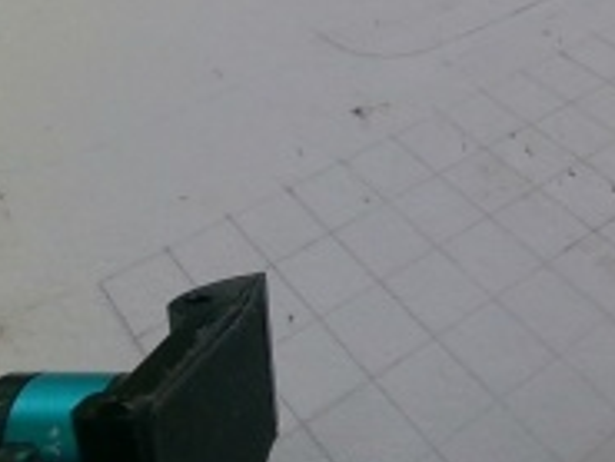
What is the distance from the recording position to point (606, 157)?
0.723ft

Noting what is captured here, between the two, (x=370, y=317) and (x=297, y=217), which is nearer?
(x=370, y=317)

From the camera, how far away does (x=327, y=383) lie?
176 millimetres

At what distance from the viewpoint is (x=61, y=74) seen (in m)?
0.287

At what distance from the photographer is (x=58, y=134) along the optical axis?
261 millimetres

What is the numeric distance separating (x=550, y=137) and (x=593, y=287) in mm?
65

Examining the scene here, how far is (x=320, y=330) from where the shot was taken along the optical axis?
0.188 m

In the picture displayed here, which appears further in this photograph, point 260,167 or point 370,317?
point 260,167

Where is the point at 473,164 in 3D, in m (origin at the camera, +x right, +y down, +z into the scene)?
(0.053, -0.021, 0.225)

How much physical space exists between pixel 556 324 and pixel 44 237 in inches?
5.80

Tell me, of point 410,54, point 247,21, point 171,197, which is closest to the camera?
point 171,197

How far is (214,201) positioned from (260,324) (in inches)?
5.13

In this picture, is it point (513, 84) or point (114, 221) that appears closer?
point (114, 221)

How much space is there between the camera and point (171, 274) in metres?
0.208

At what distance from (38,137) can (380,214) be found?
0.393 ft

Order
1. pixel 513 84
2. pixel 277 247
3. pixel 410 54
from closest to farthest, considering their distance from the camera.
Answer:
pixel 277 247, pixel 513 84, pixel 410 54

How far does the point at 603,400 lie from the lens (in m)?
0.161

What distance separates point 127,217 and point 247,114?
0.056 meters

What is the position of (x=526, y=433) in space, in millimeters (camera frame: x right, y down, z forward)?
(50, 47, 158)

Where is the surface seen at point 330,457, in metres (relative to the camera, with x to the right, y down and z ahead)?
(0.005, 0.051, 0.162)

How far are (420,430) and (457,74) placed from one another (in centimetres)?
14.5

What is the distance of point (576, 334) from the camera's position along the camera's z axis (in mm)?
175

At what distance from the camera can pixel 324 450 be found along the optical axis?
0.163 meters
